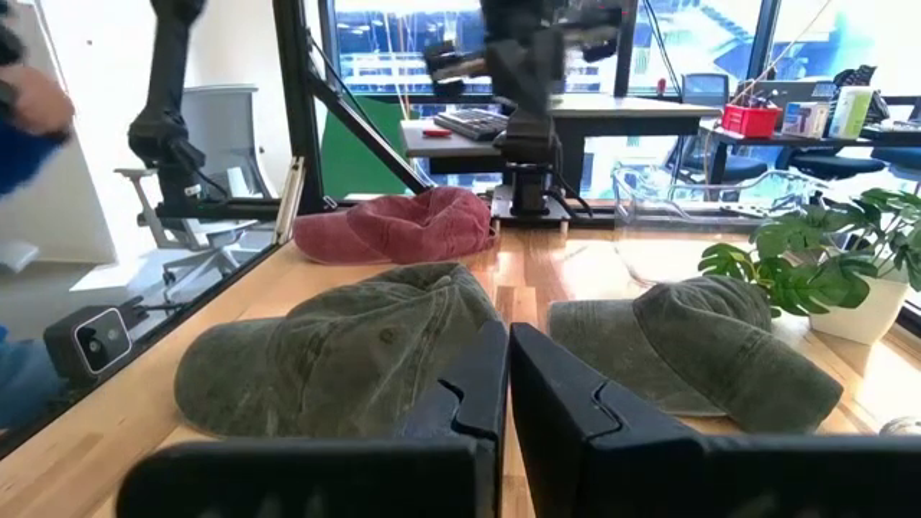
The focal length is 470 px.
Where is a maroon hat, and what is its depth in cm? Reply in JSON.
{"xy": [426, 228], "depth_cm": 60.5}
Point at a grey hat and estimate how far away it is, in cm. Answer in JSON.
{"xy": [682, 343], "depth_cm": 36.1}
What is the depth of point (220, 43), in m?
2.797
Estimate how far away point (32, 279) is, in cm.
246.8
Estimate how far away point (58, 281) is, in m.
2.451
